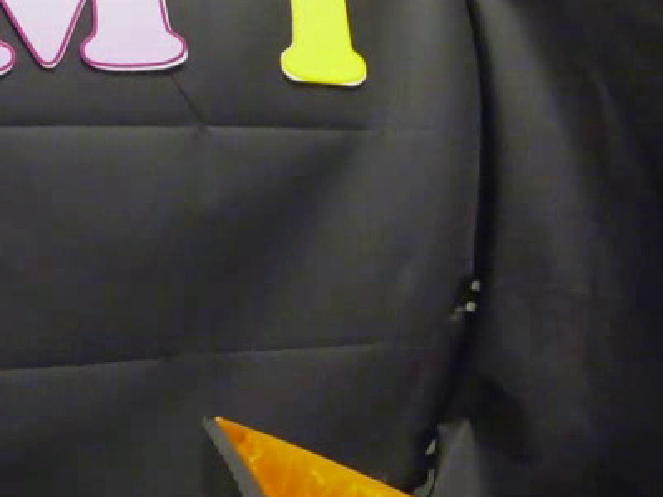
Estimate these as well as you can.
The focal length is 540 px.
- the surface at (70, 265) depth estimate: 661 mm
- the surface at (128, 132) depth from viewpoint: 686 mm
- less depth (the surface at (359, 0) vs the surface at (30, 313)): The surface at (30, 313)
